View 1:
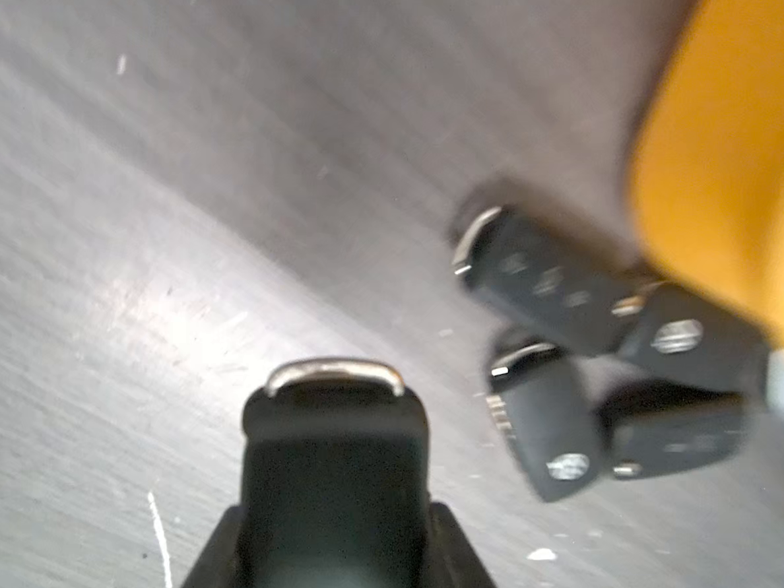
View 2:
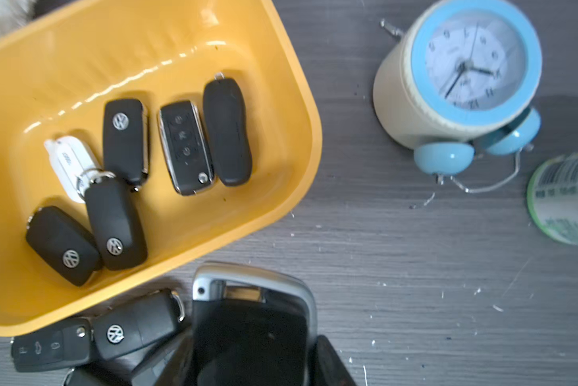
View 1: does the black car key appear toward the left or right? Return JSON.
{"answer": "right"}

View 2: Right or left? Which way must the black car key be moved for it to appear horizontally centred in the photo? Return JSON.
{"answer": "right"}

